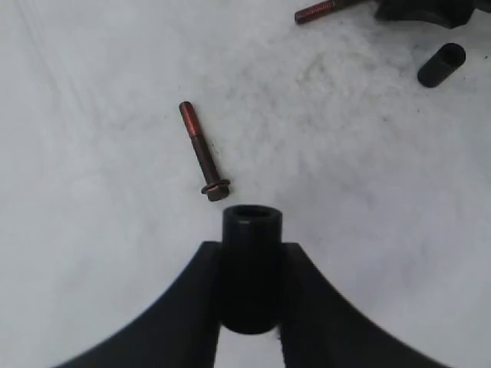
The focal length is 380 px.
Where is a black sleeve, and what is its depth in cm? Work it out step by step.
Location: (251, 267)
Endpoints: (247, 333), (255, 206)
Span in the image = √((255 − 247)² + (333 − 206)²) = 127 px
Actual span ≈ 3.6 cm
Distance from the camera = focal length × actual span ÷ span in the image = 380 × 3.6 ÷ 127 = 10.8 cm
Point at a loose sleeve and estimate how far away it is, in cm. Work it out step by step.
Location: (442, 64)
Endpoints: (432, 56), (450, 74)
Span in the image = √((450 − 432)² + (74 − 56)²) = 25 px
Actual span ≈ 1.7 cm
Distance from the camera = focal length × actual span ÷ span in the image = 380 × 1.7 ÷ 25 = 25.8 cm
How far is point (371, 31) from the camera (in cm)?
28.7
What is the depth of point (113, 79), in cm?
27.8
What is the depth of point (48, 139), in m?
0.269
